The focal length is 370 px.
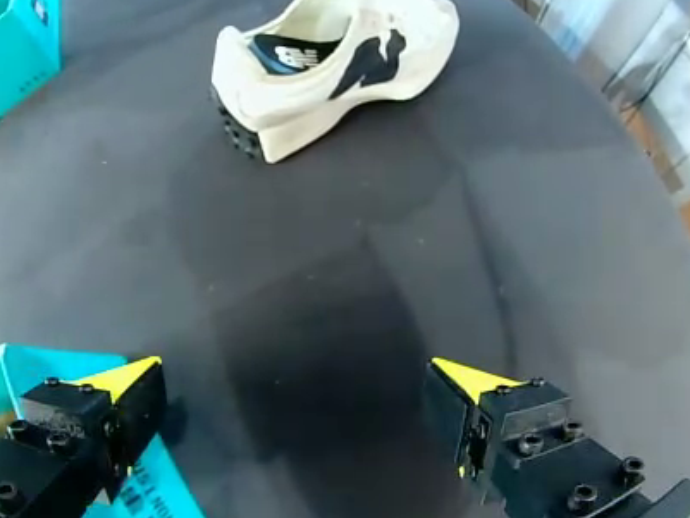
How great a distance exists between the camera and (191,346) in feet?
0.90

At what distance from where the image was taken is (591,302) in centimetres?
30.4

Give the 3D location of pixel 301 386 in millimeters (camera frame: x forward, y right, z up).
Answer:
(274, -32, -101)

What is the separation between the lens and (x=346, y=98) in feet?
0.99

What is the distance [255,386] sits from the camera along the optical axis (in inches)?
10.70

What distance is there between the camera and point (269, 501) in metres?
0.25

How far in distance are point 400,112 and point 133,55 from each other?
34.0cm

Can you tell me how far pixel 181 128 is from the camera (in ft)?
1.07

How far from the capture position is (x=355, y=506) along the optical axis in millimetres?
251

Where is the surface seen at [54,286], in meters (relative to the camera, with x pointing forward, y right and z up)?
(0.276, -0.284, -0.035)

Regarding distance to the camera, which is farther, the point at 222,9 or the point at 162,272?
the point at 222,9

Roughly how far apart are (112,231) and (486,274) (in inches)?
13.62

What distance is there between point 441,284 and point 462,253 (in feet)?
0.11

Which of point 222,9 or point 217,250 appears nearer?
point 217,250

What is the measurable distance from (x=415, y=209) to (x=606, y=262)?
0.22 metres

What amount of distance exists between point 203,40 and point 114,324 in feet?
1.12

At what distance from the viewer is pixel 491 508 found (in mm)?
253

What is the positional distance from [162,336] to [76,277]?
0.11 metres

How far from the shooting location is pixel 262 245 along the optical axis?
0.30 m

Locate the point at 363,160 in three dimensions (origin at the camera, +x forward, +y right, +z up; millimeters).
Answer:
(325, 18, 89)
